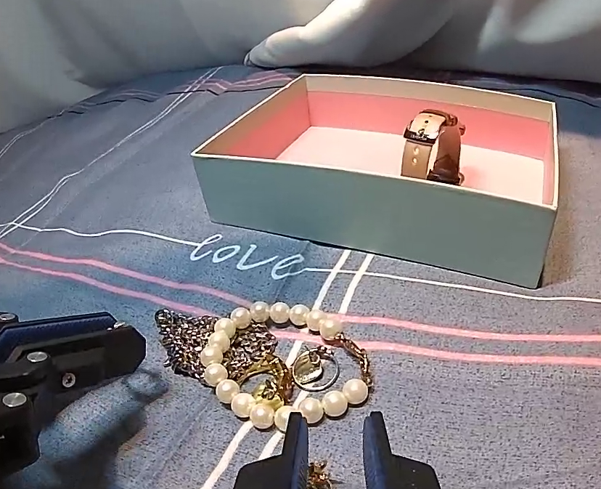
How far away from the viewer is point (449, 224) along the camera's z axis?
201mm

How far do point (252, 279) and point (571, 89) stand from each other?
0.383 metres

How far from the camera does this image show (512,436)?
134 millimetres

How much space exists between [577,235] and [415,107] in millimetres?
159

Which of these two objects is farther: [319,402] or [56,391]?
[319,402]

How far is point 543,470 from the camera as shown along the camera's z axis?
0.390 feet

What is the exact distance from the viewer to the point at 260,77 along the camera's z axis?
0.533m

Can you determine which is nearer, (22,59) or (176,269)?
(176,269)

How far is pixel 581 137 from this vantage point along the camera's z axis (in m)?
0.309

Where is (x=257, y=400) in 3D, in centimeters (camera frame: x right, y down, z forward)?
(-1.7, 5.9, 16.4)

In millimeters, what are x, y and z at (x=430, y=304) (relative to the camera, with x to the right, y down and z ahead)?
(59, 27, 197)

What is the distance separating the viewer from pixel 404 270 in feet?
0.723

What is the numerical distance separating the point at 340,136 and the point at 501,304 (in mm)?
209

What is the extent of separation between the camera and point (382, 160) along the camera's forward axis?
0.315m

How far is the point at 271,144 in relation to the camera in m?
0.330

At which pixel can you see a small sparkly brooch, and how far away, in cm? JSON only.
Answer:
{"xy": [323, 488], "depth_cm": 13.1}

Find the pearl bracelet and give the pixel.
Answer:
(241, 402)

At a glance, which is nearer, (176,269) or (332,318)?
(332,318)

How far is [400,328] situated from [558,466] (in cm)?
9.1
